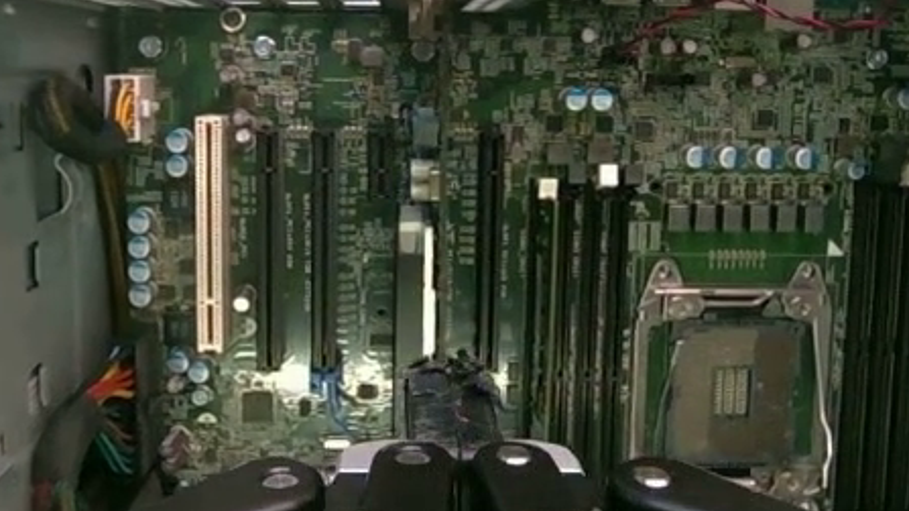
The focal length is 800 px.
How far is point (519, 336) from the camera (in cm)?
30.4
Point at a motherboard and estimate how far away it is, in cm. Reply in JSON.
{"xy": [578, 196], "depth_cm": 29.2}
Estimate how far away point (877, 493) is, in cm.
31.0
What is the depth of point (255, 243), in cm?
30.0
